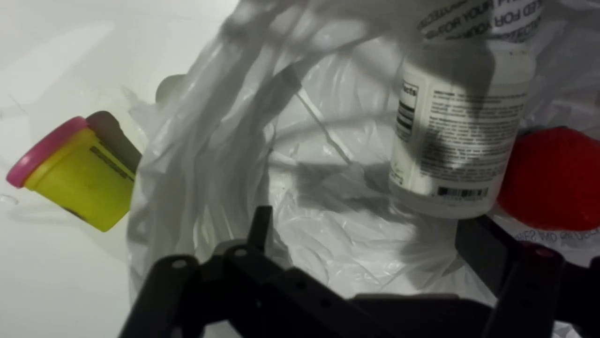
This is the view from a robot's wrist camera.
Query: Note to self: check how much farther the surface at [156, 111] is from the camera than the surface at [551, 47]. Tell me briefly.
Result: Depth difference is 6.4 cm.
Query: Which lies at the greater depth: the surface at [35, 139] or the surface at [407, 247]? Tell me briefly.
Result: The surface at [35, 139] is farther.
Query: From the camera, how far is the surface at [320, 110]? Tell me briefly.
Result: 17.5 cm.
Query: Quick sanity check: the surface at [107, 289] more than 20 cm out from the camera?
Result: yes
